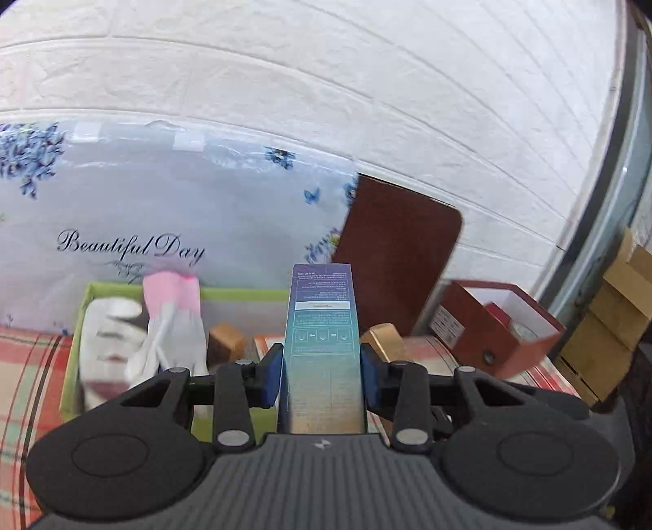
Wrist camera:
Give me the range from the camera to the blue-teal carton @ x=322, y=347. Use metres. 0.138
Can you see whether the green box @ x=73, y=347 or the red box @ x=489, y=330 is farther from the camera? red box
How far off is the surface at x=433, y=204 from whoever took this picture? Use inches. 15.4
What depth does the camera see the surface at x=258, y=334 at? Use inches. 14.7
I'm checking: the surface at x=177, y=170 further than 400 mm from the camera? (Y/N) N
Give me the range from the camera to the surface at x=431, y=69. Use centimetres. 29.7
